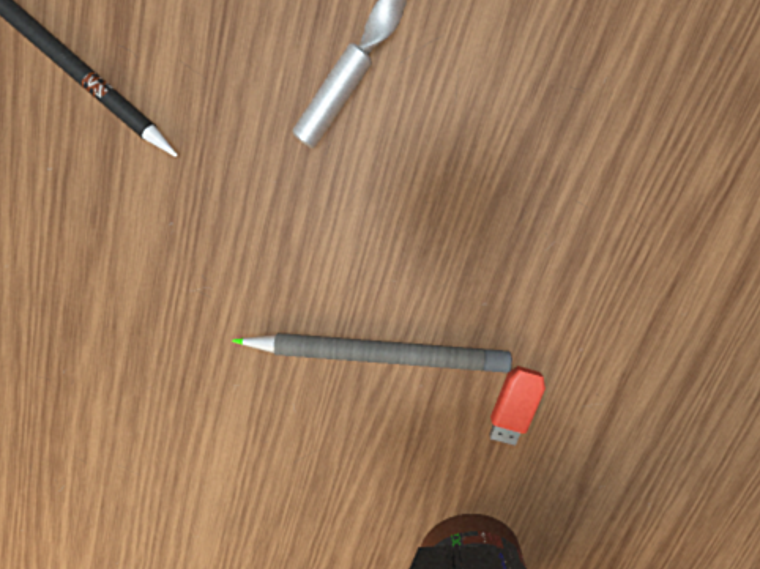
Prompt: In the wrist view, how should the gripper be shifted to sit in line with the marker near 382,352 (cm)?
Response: 2.7 centimetres left, 1.8 centimetres up

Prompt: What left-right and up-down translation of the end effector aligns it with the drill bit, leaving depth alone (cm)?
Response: 2.8 centimetres left, 16.1 centimetres up

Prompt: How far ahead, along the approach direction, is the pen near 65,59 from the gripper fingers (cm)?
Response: ~11.8 centimetres

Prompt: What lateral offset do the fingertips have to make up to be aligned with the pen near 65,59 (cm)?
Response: 16.0 centimetres left

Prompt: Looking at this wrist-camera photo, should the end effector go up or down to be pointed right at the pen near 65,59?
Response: up

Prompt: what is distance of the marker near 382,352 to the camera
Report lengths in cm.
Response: ~23.7 centimetres

